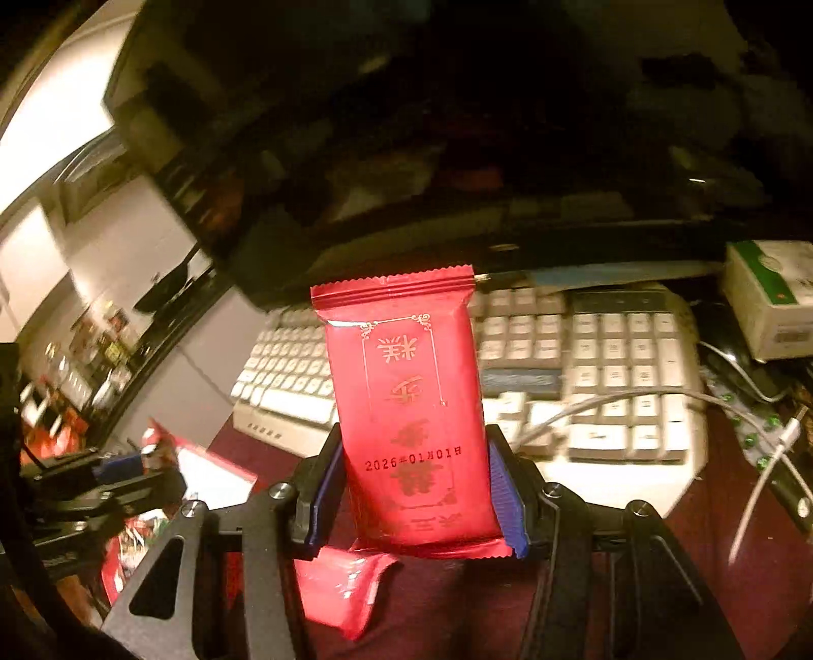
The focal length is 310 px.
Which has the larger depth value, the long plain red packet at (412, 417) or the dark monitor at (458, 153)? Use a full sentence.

Ranking the long plain red packet at (412, 417) and the dark monitor at (458, 153) by depth, the farther comes out as the dark monitor.

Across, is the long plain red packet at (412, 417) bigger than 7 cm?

No

